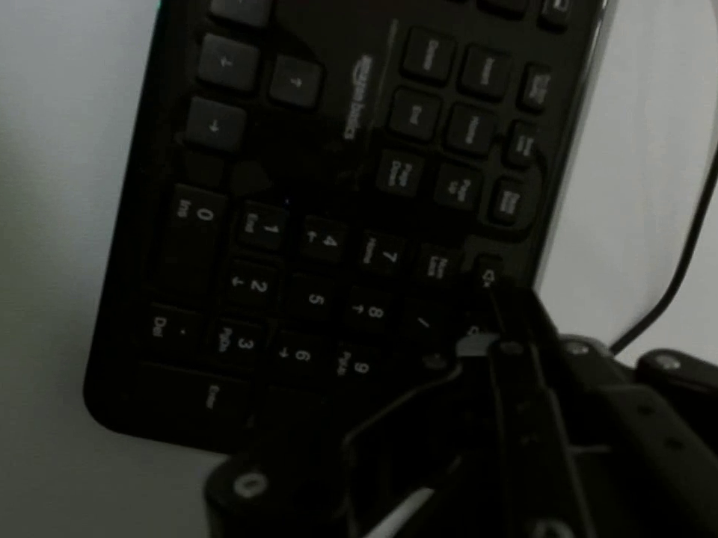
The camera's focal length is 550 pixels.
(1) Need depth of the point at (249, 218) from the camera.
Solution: 17.5 centimeters
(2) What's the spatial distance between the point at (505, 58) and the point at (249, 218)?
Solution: 9.6 centimeters
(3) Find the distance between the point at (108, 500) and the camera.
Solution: 19.9 centimeters
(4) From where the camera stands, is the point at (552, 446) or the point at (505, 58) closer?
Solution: The point at (552, 446)
